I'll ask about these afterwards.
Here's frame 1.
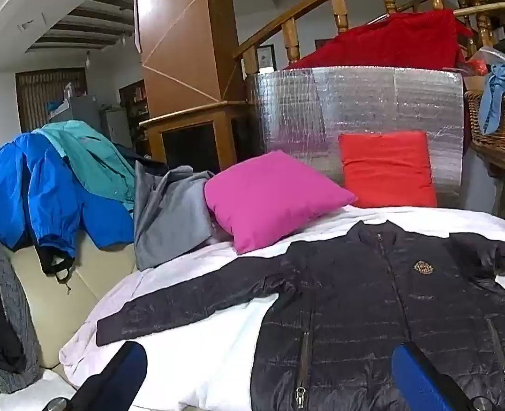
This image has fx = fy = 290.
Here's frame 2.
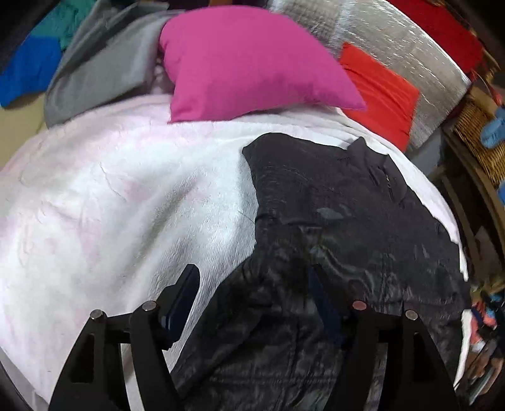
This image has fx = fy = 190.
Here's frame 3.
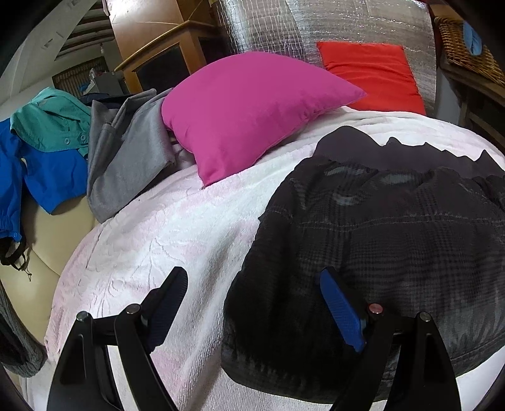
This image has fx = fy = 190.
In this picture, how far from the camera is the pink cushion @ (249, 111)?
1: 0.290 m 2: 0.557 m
1
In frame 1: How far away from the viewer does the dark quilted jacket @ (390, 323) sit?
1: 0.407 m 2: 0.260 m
1
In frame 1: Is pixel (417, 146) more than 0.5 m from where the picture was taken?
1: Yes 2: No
1
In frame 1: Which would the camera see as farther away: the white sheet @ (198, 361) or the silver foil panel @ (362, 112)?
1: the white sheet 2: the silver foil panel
2
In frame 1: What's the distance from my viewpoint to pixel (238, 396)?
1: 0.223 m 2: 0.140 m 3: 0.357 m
3
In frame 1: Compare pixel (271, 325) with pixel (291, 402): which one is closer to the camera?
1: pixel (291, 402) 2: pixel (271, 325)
1
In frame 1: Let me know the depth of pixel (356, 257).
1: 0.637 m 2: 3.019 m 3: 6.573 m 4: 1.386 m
1
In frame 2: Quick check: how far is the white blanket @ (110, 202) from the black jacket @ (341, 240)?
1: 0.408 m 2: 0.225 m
2
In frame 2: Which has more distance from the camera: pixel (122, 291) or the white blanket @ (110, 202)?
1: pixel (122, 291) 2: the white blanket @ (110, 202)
2
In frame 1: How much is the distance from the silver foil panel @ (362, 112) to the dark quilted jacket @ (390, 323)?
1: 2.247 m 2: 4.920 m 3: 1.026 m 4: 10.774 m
3
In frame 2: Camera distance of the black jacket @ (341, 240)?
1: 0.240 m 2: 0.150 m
2
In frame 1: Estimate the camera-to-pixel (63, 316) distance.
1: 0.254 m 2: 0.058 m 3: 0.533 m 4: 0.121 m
3
